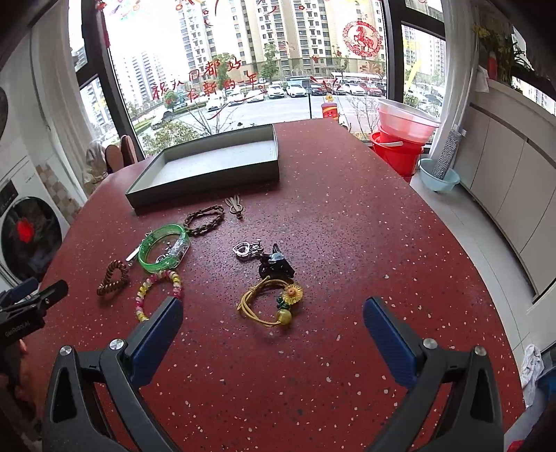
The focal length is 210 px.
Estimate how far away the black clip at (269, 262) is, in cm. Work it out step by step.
Actual span ≈ 3.1 cm
Endpoints: (263, 253), (281, 279)
Span in pixels = sqrt((281 - 263)^2 + (279 - 253)^2) = 32 px
Distance from the camera = focal length * actual span / span in pixels = 210 * 3.1 / 32 = 20.3 cm
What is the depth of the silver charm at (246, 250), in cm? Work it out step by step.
Actual span ≈ 3.3 cm
Endpoints: (233, 254), (262, 246)
Span in pixels = sqrt((262 - 233)^2 + (254 - 246)^2) = 30 px
Distance from the camera = focal length * actual span / span in pixels = 210 * 3.3 / 30 = 23.1 cm
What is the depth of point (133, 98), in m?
0.921
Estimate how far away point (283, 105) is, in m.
1.089
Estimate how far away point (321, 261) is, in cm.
21.8
